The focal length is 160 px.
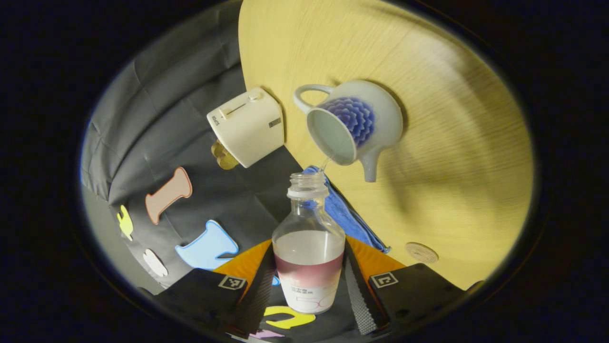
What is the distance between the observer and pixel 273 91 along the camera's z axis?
306 mm

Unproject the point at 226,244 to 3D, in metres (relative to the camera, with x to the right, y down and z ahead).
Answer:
(-0.273, 0.279, 0.432)

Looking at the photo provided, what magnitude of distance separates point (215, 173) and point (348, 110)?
0.530 m

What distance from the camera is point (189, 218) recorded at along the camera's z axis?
1.402ft

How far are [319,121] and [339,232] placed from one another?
0.116m

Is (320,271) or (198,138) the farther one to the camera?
(198,138)

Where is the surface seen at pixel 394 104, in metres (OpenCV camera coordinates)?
(0.083, -0.073, 0.107)

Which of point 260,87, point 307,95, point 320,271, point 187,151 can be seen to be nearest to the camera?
point 320,271

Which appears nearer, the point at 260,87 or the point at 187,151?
the point at 260,87

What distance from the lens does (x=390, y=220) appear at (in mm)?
280

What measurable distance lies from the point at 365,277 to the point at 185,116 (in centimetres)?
58.8

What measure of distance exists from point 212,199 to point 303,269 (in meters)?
0.494

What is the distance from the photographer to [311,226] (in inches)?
4.22

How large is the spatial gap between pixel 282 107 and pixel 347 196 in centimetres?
30.4

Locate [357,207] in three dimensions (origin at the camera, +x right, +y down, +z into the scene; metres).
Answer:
(0.143, 0.100, 0.378)

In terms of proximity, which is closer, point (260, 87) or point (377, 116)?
point (377, 116)

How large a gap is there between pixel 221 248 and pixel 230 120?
0.474 metres

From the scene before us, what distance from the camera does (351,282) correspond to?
0.076 metres

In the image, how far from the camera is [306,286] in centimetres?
9.6

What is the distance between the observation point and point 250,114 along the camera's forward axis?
29.4cm

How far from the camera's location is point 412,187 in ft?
0.584

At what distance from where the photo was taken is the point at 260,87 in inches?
13.31

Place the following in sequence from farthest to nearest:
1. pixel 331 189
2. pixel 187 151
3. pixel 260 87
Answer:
pixel 187 151, pixel 331 189, pixel 260 87
